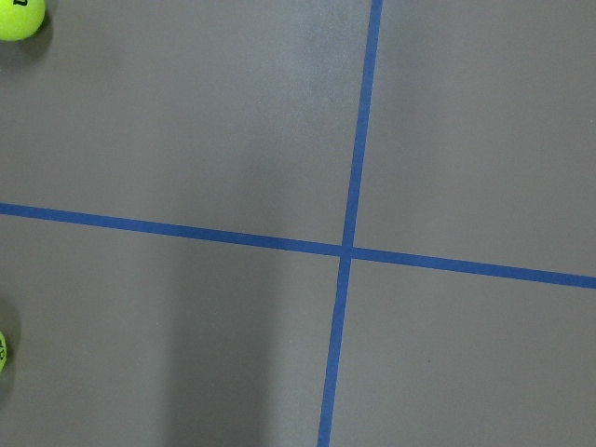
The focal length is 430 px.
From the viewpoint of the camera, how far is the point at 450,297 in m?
0.374

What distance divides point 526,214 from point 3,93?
48.9 cm

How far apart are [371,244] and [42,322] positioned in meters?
0.300

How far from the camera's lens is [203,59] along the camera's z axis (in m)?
0.396

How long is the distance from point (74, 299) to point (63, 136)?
5.87 inches

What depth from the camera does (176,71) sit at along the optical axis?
39.6cm

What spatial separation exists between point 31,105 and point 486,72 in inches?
16.49

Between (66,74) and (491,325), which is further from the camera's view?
(66,74)

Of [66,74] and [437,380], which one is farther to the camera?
[66,74]

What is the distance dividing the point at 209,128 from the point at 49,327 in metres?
0.226

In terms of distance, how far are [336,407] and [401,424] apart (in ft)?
0.187

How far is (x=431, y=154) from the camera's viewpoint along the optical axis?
38.4 cm

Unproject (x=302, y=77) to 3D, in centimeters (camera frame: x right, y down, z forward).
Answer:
(0.4, -13.2, 39.3)

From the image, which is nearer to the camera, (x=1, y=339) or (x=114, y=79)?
(x=1, y=339)

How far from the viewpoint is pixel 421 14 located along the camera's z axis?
15.51 inches

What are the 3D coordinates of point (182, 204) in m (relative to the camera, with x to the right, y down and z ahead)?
(-0.104, -0.016, 0.387)

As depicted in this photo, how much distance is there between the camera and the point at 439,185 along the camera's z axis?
38.2 cm

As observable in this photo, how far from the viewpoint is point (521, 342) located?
0.370m

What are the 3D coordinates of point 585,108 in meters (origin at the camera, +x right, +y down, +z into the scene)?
(0.258, -0.102, 0.384)

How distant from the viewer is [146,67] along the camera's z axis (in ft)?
1.301

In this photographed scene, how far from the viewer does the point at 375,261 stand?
0.379 m
